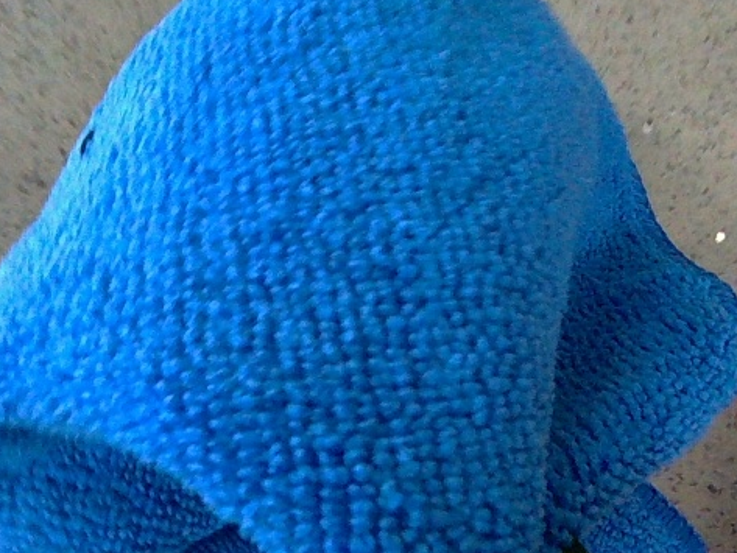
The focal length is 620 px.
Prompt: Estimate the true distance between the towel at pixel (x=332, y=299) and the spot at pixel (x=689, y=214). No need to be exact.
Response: 217 millimetres.

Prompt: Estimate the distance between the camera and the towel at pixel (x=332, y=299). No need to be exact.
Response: 62 millimetres.

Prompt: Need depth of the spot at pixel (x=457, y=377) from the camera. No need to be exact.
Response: 61 millimetres.

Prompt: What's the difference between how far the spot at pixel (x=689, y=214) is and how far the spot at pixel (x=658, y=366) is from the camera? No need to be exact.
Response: 156 millimetres.

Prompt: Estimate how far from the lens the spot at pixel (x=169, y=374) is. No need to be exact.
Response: 60 millimetres.

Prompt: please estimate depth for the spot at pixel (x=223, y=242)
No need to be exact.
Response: 65 millimetres.

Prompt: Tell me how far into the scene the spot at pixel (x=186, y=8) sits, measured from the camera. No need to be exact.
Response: 82 millimetres.

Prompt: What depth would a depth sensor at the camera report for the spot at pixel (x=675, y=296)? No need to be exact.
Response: 88 millimetres.

